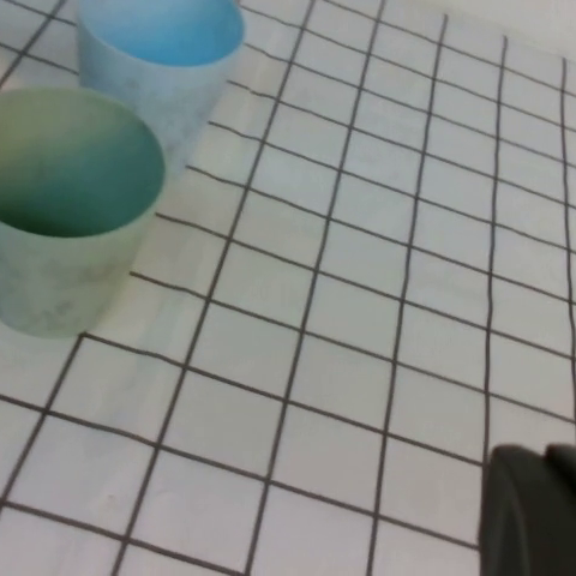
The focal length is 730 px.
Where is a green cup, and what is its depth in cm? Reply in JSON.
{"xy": [54, 210], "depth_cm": 32.4}
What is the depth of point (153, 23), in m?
0.36
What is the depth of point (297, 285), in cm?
36.8
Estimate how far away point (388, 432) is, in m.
0.33
